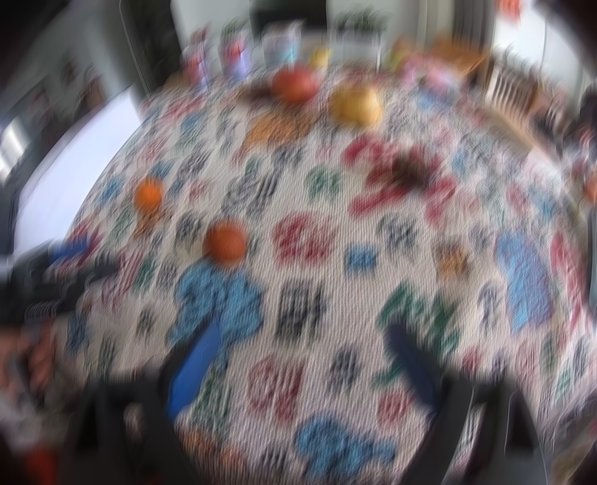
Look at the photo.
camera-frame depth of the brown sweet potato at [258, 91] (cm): 30.0
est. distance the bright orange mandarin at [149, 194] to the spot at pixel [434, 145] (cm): 33.2
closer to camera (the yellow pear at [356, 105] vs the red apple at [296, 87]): yellow pear
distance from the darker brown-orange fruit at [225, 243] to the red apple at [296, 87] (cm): 24.7
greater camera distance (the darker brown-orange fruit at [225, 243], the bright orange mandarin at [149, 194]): bright orange mandarin
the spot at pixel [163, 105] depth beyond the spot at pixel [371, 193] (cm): 23.0
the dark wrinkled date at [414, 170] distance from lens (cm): 17.1
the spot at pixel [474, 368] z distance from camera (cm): 11.0
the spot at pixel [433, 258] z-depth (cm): 15.5
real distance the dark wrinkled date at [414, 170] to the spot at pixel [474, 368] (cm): 16.4
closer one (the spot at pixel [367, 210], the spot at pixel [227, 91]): spot at pixel [367, 210]
